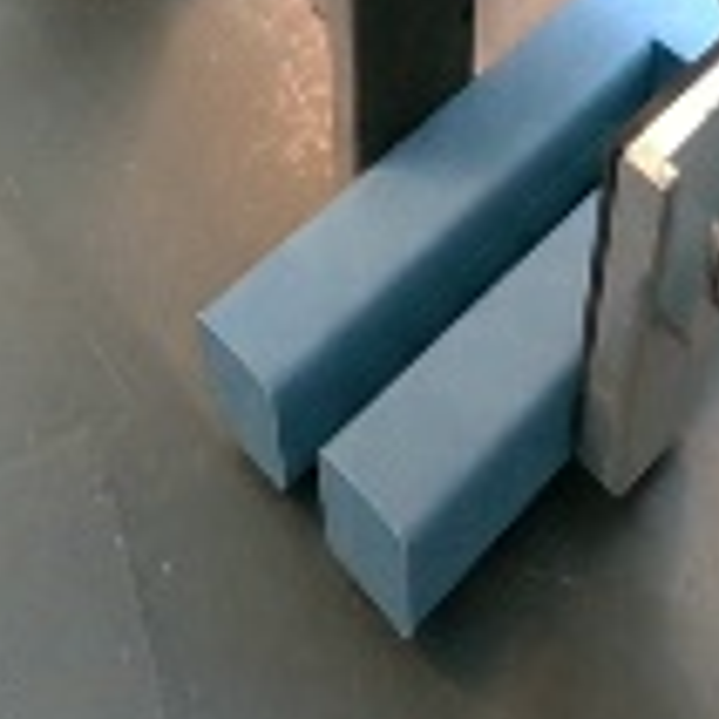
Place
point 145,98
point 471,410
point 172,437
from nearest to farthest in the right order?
point 471,410
point 172,437
point 145,98

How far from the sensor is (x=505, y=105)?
0.151 m

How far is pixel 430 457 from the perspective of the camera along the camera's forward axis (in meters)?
0.120

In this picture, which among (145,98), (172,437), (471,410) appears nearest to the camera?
(471,410)

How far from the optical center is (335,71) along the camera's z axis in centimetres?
14.5

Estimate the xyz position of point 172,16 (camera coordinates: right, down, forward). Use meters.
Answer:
(-0.032, -0.045, 0.196)

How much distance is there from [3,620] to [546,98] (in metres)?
0.090

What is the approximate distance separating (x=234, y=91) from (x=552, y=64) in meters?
0.057

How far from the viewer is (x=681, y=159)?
0.344 feet

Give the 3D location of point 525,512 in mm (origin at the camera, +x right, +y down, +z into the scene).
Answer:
(23, 16, 142)

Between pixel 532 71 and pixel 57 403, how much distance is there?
76 millimetres

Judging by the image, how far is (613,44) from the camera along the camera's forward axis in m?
0.159

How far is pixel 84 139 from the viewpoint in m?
0.181

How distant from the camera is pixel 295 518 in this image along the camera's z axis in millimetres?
142

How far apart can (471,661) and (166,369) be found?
0.056 metres

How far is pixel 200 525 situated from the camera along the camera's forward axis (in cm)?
14.3

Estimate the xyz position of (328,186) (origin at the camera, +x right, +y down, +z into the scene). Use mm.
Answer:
(-5, -20, 173)

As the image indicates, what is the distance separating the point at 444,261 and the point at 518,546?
0.030m

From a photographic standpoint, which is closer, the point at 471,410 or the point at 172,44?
the point at 471,410

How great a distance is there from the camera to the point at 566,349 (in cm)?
12.7
